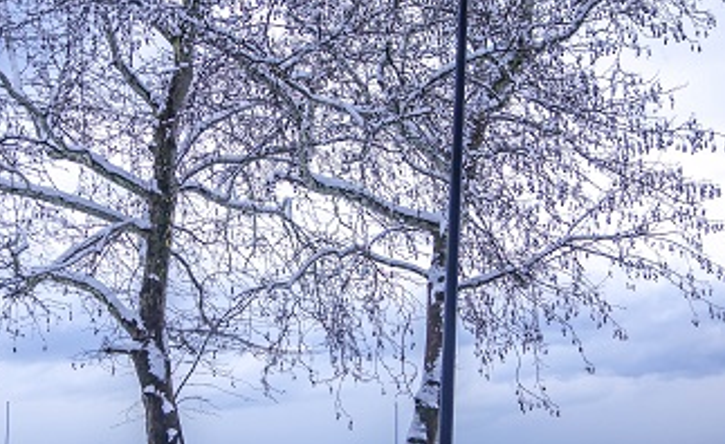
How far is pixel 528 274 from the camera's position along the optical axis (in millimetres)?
16743

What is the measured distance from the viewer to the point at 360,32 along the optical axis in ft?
54.4

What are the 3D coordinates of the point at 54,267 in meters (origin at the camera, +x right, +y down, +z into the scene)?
(-4.15, 0.62, 16.36)

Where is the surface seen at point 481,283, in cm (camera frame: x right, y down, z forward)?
(161, 84, 1691)

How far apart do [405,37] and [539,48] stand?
1.87 metres

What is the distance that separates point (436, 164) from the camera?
18.1 m

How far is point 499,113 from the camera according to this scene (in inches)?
700

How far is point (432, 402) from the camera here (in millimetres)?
17193

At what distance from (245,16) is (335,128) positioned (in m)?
2.45

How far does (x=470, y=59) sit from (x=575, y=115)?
1644 millimetres

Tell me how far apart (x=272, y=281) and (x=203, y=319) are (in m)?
1.16

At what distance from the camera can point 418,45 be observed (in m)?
18.2

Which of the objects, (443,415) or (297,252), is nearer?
(443,415)

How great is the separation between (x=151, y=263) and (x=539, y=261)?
5.34 meters

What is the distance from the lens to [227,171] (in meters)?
18.0

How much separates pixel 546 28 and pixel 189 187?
5.45 metres

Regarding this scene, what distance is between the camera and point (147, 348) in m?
16.8

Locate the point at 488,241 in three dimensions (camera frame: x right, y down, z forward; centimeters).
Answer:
(174, 26, 1726)

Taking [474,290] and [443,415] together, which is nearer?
[443,415]

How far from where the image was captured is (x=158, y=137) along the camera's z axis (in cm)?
1722
